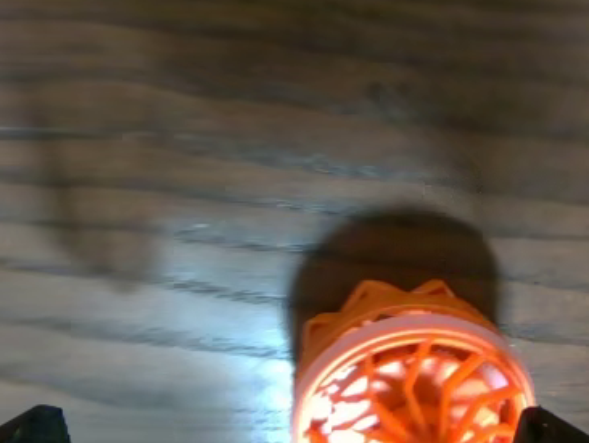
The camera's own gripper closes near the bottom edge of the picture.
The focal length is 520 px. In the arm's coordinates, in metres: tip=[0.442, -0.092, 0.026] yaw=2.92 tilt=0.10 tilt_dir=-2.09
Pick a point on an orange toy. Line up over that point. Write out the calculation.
Orange toy: pixel (414, 395)
Spot straight below the gripper: (273, 339)
Gap right in the picture ~ 0.028 m
Gap up in the picture ~ 0.001 m
Picture right, in the arm's axes = (cos(yaw), sin(yaw)) = (cos(2.92), sin(2.92)) = (-0.976, 0.220)
Picture up, in the arm's axes = (-sin(yaw), cos(yaw)) = (-0.220, -0.976)
Move = gap right * picture right + gap up * picture up = 0.028 * (-0.976, 0.220) + 0.001 * (-0.220, -0.976) = (-0.028, 0.005) m
Target = tip + move = (0.442, -0.092) + (-0.028, 0.005) = (0.414, -0.087) m
Distance to move = sqrt((-0.028)**2 + 0.005**2) = 0.028 m
Lined up to begin with (within 0.02 m)? 0.028 >= 0.02, so no
